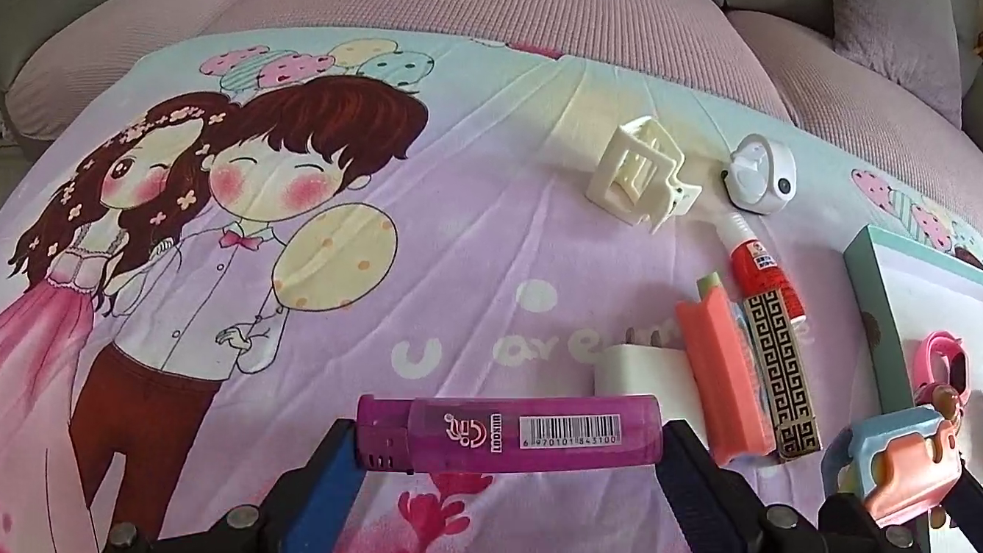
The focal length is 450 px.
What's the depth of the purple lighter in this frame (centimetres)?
11.0cm

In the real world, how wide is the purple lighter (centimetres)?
1.9cm

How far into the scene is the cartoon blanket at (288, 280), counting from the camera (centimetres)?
19.8cm

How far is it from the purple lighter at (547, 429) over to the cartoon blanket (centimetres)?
15.1cm

